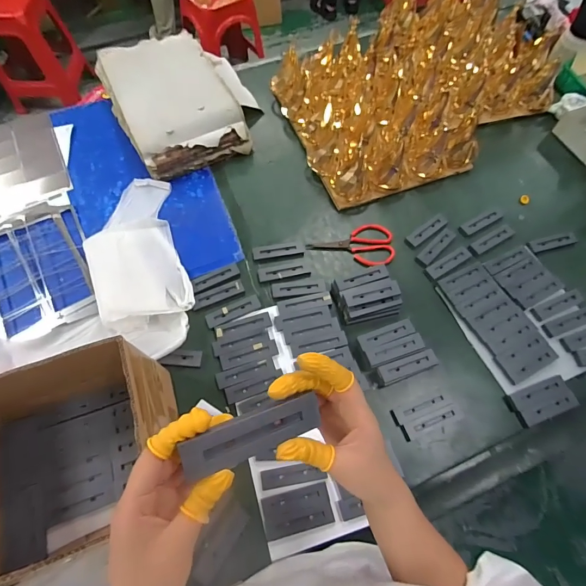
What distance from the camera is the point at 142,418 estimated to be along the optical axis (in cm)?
45.1

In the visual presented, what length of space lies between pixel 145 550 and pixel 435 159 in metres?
0.86

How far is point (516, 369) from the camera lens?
647 mm

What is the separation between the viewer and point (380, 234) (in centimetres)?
79.1

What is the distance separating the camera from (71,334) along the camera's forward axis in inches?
26.61

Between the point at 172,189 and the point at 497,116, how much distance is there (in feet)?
2.76

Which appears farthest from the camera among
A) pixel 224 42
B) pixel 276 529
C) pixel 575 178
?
pixel 224 42

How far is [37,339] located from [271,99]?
813 mm

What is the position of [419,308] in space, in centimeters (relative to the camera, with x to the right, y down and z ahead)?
(25.7, 3.3, 71.5)

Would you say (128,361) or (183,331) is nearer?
(128,361)

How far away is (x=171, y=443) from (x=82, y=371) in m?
0.46

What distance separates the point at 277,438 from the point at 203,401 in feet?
1.31

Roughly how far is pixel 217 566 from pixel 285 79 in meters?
1.05

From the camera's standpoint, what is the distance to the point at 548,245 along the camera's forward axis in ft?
2.48

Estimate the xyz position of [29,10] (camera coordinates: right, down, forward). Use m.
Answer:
(-1.260, -1.344, 1.755)

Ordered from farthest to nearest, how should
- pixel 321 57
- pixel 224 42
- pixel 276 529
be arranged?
pixel 224 42 → pixel 321 57 → pixel 276 529

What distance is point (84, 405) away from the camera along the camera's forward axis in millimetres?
611

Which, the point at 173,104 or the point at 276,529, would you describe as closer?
the point at 276,529

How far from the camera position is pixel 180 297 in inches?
27.76

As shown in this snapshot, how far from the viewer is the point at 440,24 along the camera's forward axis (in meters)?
0.99

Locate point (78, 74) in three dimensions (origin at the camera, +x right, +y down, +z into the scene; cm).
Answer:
(-121.2, -123.2, 206.5)

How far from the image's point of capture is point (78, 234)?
0.77 metres

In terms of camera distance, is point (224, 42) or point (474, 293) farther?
point (224, 42)
